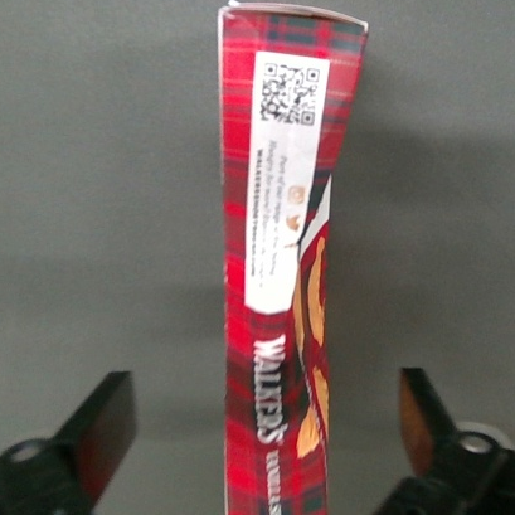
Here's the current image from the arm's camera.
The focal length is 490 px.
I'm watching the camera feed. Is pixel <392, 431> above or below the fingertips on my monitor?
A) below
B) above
A
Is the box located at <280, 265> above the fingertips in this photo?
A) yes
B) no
A
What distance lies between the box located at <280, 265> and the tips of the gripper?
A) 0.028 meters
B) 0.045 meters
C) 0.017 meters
B
